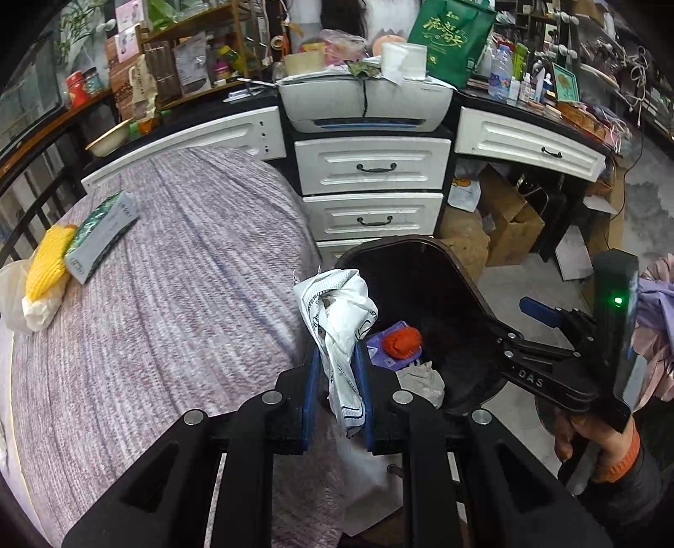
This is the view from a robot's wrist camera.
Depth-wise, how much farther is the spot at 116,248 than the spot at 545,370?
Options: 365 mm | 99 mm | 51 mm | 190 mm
99 mm
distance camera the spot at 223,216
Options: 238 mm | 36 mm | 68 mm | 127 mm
238 mm
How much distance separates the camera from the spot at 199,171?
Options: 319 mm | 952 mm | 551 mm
319 mm
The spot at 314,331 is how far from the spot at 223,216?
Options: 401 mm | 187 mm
187 mm
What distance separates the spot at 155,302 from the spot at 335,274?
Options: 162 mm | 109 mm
162 mm
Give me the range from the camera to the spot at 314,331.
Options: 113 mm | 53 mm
113 mm
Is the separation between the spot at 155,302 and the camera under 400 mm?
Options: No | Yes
Yes
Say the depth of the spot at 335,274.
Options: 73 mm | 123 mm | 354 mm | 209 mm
123 mm
